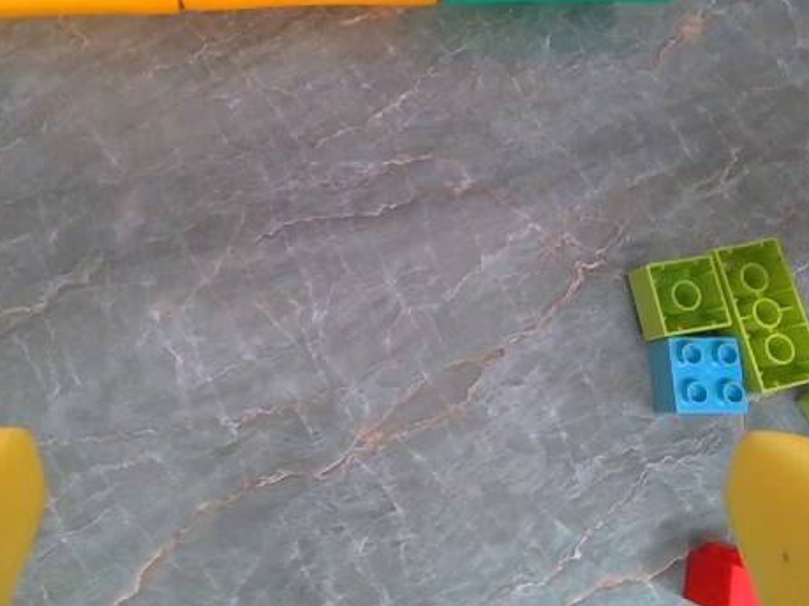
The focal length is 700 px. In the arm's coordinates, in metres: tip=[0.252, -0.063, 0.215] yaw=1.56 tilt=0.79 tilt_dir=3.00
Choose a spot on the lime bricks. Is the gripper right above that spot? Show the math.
Lime bricks: at (772, 310)
Spot straight below the gripper: (324, 449)
Error right in the image ≈ 0.197 m
Error up in the image ≈ 0.057 m
Image right, in the arm's axes = (cos(yaw), sin(yaw)) = (cos(1.56), sin(1.56)) = (0.011, 1.000)
Image up, in the arm's axes = (-sin(yaw), cos(yaw)) = (-1.000, 0.011)
Move = error right · image right + error up · image up = 0.197 · (0.011, 1.000) + 0.057 · (-1.000, 0.011) = (-0.055, 0.198) m
New position = tip + move = (0.252, -0.063) + (-0.055, 0.198) = (0.197, 0.135) m
Distance to move = √((-0.055)² + 0.198²) = 0.205 m
Lined up (within 0.02 m)? 0.205 ≥ 0.02, so no
